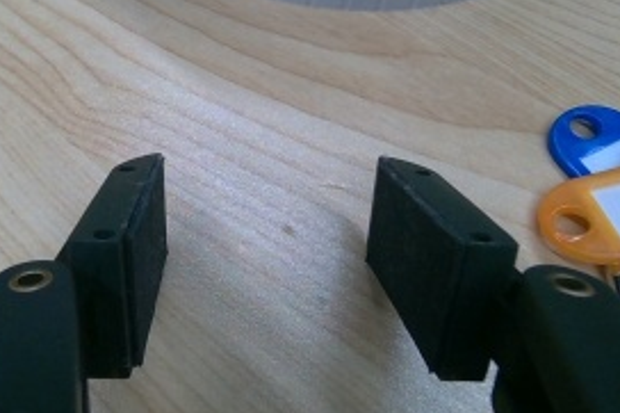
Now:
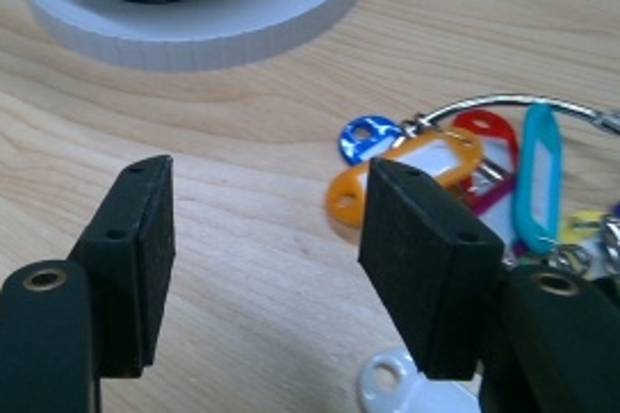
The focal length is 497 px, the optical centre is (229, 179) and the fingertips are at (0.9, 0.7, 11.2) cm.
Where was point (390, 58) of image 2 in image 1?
[609, 28]
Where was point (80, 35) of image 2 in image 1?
out of view
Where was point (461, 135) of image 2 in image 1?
out of view
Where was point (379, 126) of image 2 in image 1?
[607, 123]
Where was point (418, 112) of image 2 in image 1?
out of view
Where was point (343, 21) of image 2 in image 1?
out of view
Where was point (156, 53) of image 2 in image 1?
out of view
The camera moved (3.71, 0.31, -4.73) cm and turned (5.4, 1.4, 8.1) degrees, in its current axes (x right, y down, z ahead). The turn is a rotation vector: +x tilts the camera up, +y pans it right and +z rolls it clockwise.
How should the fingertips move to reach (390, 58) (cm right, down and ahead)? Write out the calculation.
Same point in image 1: (609, 28)
Lens distortion: small
With the camera's turn undone = (609, 28) rotated by (-5.4, -1.4, -8.1) degrees = (559, 32)
Parallax in x = 559 - 390 = 169 px
Pixels from centre = 559 - 229 = 330 px
Depth = (focal length * move right - pixels from centre * move ahead) / parallax = (497 * 3.71 - 330 * (-4.73)) / 169 = (1843.87 - (-1560.9)) / 169 = 3404.77 / 169 = 20.1 cm
Right of the camera = (x - centre x) * depth / focal length = (390 - 229) * 20.1 / 497 = 6.5 cm
Down from the camera = (y - centre y) * depth / focal length = (58 - 179) * 20.1 / 497 = -4.9 cm
Offset = (right, down, depth) - fingertips = (6.5, -4.9, 20.1) - (0.9, 0.7, 11.2) = (5.6, -5.6, 8.9) cm
Between the fingers? no
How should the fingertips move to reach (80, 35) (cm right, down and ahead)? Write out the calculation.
Same point in image 1: out of view, so can't triangulate
Depth by eye ~ 20.0 cm
Right of the camera = (x - centre x) * depth / focal length = (80 - 229) * 20.0 / 497 = -6.0 cm
Down from the camera = (y - centre y) * depth / focal length = (35 - 179) * 20.0 / 497 = -5.8 cm
Offset = (right, down, depth) - fingertips = (-6.0, -5.8, 20.0) - (0.9, 0.7, 11.2) = (-6.9, -6.5, 8.8) cm
Between the fingers? no
